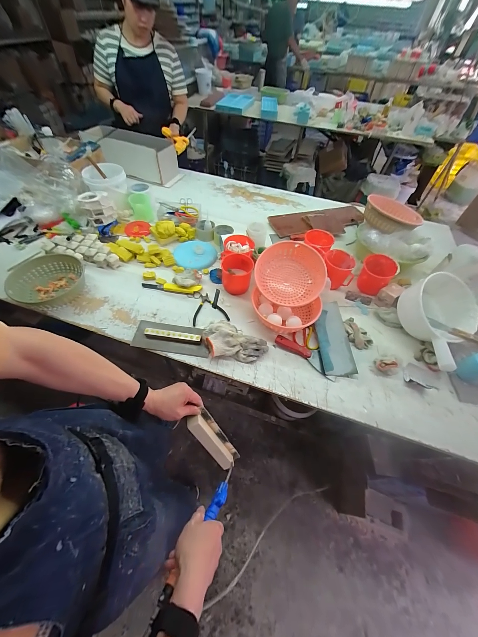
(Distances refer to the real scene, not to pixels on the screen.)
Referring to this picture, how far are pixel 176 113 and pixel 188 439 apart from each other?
2.304 metres

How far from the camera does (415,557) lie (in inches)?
43.10

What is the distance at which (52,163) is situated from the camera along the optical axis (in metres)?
1.041

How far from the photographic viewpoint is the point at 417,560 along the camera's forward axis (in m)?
1.088

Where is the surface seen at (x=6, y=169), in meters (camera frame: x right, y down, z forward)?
(-1.080, -0.691, 1.082)

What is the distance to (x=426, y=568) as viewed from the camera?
1.071 meters

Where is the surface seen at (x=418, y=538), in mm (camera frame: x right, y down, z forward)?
(861, 1055, 1118)

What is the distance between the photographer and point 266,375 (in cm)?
70.5

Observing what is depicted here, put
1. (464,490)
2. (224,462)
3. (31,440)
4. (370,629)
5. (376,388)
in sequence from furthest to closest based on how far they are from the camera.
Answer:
(370,629) > (464,490) > (376,388) > (224,462) > (31,440)

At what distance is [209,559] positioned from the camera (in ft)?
1.184

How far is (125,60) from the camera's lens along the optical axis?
1.366 metres

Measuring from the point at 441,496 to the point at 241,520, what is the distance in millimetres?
843

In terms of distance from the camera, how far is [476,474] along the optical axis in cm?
82.7

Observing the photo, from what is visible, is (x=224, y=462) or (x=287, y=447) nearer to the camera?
(x=224, y=462)

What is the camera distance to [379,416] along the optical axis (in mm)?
659

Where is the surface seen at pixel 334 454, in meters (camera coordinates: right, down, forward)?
(0.483, 0.688, 1.181)

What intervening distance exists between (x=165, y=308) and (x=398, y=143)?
8.592 ft

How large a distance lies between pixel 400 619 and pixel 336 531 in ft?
1.246

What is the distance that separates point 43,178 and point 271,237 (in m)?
1.039

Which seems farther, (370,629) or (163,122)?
(163,122)

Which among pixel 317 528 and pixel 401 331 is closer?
pixel 401 331

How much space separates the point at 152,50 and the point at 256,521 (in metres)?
2.735

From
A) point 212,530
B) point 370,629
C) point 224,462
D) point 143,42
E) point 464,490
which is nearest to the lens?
point 212,530
